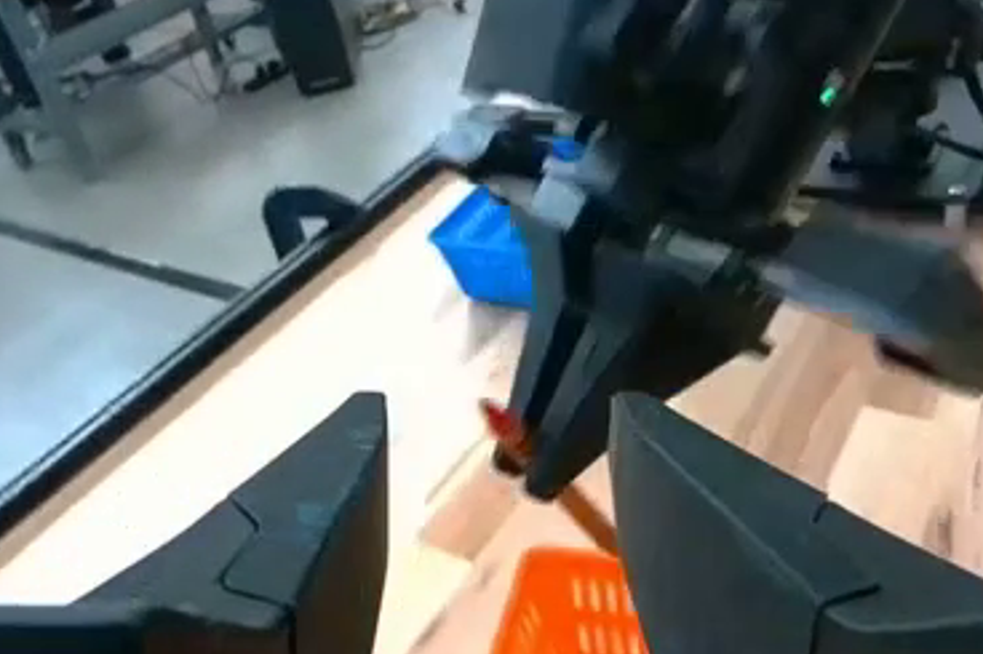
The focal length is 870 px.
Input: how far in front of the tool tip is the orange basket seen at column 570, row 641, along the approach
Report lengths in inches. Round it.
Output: 7 in
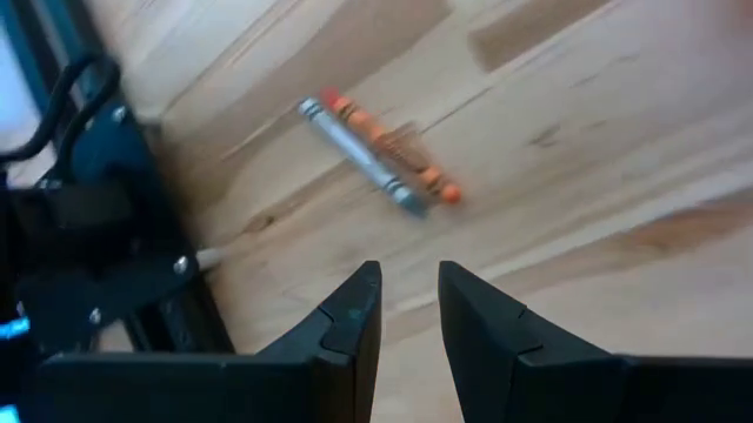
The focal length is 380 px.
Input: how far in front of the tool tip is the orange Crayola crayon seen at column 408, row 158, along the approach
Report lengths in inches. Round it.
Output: 4 in
